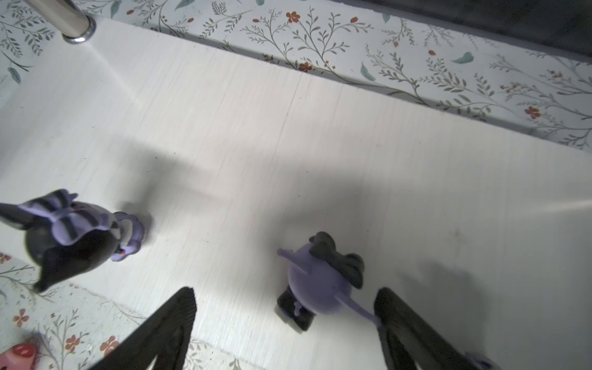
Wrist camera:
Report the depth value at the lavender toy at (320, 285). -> I'd estimate 10.2 cm.
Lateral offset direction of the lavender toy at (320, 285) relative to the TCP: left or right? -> Right!
